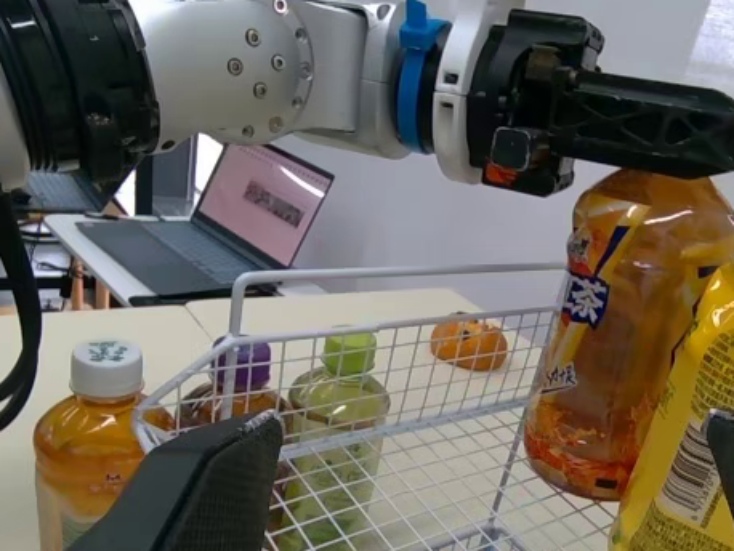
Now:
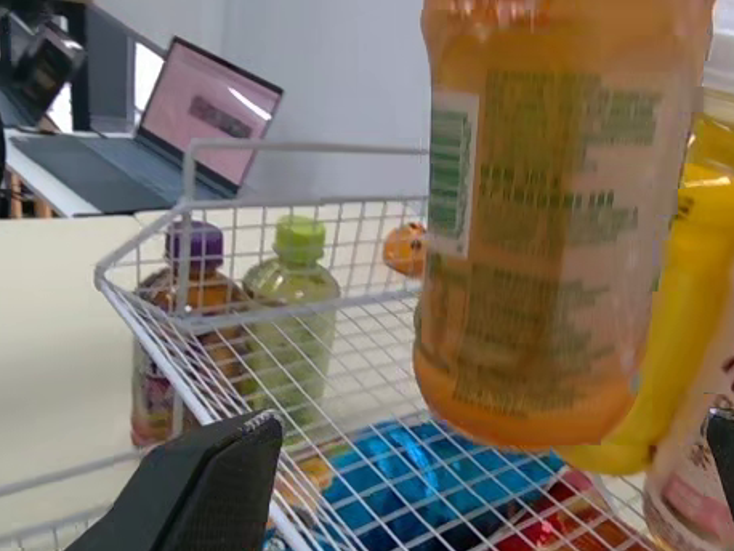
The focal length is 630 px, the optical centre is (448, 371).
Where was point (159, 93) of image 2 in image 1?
[217, 177]
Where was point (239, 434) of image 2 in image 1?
on the gripper
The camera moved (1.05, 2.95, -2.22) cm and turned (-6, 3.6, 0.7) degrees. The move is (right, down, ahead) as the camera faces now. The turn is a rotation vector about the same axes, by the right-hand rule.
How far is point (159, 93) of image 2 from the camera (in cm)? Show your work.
Same point in image 1: (217, 177)
Lens distortion: small
Corrected for the turn = (217, 177) rotated by (6, -3.6, -0.7) degrees = (158, 99)
Shift in y = 99 - 93 = 6 px, too small to triangulate
Depth ≈ 120.0 cm
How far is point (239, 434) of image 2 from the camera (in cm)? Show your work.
Same point in image 1: it moves with the camera, so can't triangulate
Depth ≈ 8.6 cm
